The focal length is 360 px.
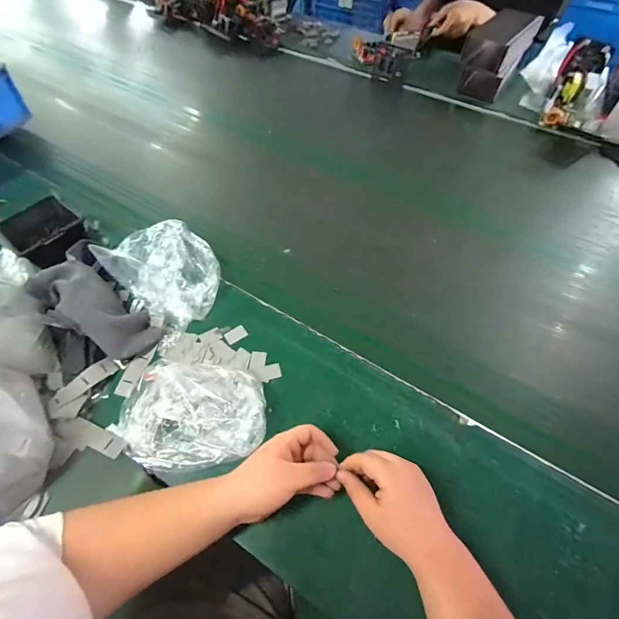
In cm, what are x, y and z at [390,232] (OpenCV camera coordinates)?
(28.4, -27.0, 128.7)

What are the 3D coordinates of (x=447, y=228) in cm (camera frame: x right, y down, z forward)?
(45.2, -26.6, 120.4)

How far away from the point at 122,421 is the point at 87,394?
3.14 inches

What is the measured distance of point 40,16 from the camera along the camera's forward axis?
191.5 centimetres

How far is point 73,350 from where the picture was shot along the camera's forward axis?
525 mm

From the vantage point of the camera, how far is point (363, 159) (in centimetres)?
121.1

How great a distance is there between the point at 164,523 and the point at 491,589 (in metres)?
0.341

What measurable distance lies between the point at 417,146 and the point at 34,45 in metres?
2.202

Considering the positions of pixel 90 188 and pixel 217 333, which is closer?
pixel 217 333

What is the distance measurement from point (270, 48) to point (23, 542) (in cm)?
130.7

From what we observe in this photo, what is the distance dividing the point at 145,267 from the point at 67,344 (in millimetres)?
160

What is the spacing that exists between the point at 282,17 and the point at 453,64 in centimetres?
64.4

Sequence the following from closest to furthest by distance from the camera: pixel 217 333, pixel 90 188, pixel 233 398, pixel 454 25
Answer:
pixel 233 398
pixel 217 333
pixel 90 188
pixel 454 25

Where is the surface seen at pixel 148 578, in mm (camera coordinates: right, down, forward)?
(-170, 283, 372)

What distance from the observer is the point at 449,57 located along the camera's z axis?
103.4cm

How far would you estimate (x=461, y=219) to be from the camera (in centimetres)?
116.7

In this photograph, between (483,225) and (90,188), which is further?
(483,225)

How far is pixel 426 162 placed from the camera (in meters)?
1.146

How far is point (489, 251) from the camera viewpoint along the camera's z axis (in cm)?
115.9

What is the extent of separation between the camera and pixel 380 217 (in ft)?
4.205

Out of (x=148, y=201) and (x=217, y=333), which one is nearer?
(x=217, y=333)

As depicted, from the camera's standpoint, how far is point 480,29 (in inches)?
41.76

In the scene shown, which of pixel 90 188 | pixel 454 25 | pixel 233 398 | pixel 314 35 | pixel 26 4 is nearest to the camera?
pixel 233 398
